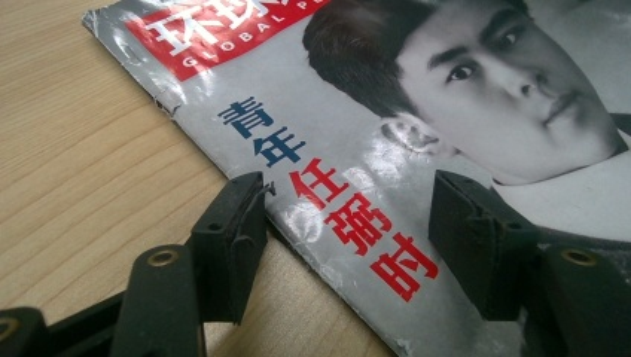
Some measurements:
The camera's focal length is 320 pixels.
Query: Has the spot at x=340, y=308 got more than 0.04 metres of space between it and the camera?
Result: yes
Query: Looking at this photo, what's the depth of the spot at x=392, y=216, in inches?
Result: 3.7 inches
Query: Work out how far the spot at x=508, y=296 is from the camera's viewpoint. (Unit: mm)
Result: 65 millimetres
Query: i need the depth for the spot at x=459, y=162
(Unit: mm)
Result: 106 millimetres
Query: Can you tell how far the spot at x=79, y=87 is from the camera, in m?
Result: 0.135 metres
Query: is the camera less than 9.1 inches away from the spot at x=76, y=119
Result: yes
